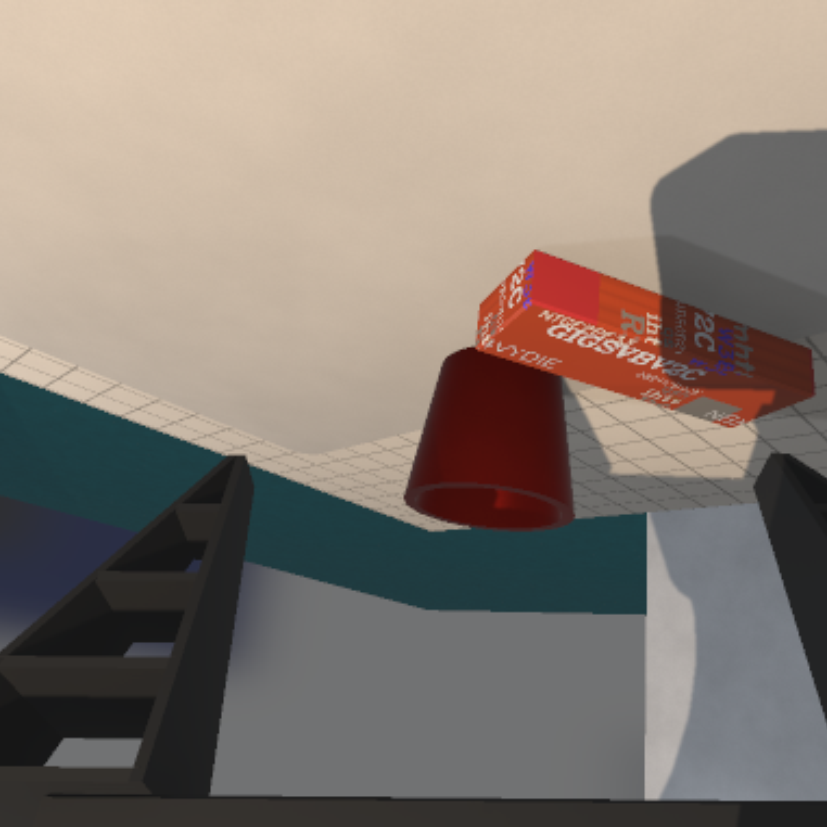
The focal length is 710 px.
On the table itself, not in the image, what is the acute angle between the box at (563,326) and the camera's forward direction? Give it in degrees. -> 72 degrees.
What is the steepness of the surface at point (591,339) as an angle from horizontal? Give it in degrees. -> 0 degrees.
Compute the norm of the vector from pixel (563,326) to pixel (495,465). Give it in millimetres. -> 47 millimeters.
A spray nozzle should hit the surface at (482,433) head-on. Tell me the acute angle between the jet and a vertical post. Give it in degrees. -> 82 degrees.
